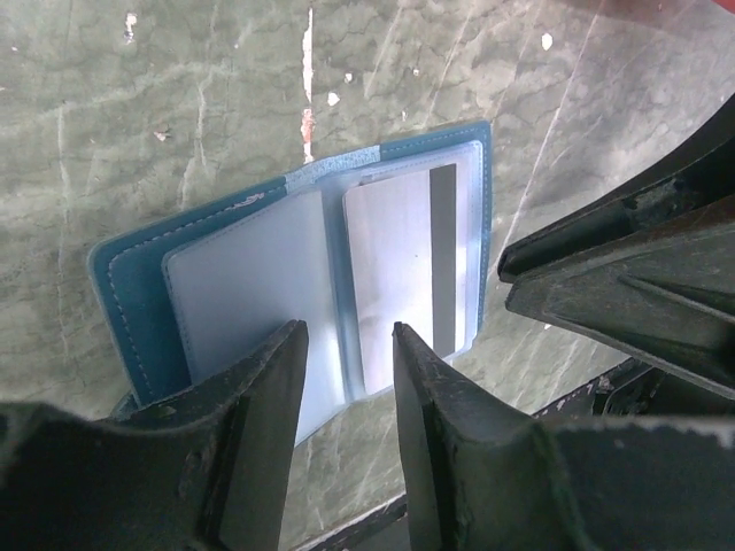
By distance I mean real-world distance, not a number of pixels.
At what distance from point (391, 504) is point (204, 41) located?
228 millimetres

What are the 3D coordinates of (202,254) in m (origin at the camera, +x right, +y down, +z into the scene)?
(-0.044, -0.007, 0.122)

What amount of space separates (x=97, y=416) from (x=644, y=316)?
174 mm

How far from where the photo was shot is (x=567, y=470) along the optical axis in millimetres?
29

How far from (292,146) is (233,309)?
0.176 ft

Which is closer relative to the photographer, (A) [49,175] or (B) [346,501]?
(A) [49,175]

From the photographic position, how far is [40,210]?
10.8 centimetres

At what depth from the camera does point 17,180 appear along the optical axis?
10.4 centimetres

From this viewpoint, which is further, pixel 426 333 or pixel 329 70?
pixel 426 333

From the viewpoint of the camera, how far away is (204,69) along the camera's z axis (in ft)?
0.390

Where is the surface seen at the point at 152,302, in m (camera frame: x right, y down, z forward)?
(-0.059, 0.007, 0.122)

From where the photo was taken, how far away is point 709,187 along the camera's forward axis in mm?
154

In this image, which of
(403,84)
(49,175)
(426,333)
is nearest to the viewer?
(49,175)

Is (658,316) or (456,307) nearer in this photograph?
(658,316)

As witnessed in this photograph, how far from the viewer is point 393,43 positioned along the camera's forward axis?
15.0cm

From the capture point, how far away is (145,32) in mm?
109

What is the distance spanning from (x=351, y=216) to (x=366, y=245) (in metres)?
0.012

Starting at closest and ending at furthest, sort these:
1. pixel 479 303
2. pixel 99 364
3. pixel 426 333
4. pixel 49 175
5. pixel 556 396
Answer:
1. pixel 49 175
2. pixel 99 364
3. pixel 426 333
4. pixel 479 303
5. pixel 556 396

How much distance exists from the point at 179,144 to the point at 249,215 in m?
0.027

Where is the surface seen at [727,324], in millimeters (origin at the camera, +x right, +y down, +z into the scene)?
(116, 15, 142)

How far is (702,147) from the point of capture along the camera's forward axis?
15.3 centimetres

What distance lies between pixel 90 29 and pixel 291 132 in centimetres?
5.6

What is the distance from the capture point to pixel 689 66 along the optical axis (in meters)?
0.276
